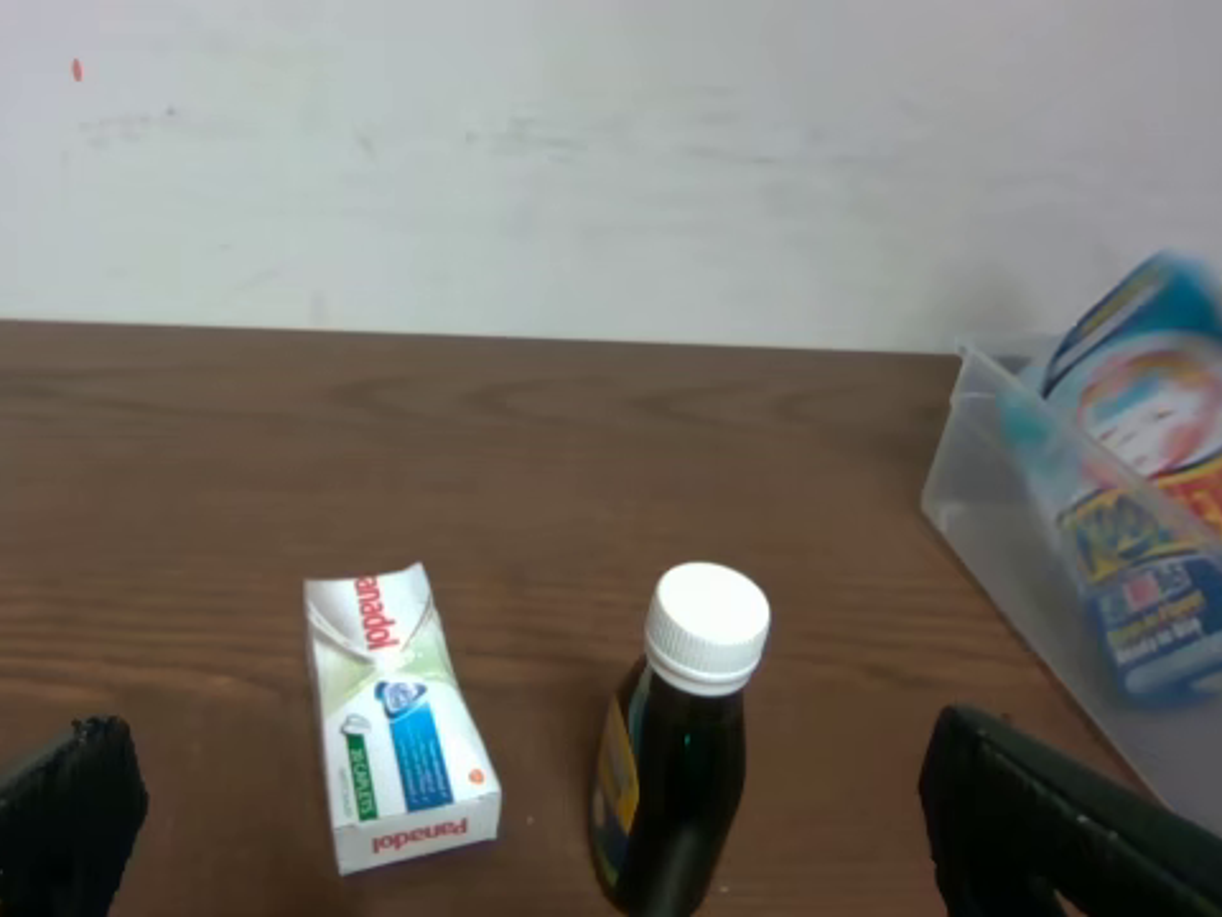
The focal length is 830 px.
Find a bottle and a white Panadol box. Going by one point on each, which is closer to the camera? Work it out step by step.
Bottle: pixel (668, 785), depth ≈ 22.1 cm
White Panadol box: pixel (413, 790), depth ≈ 24.8 cm
Comparison: 22.1 < 24.8
Answer: bottle
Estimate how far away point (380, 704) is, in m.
0.27
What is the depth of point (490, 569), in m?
0.39
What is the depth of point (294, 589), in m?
0.37
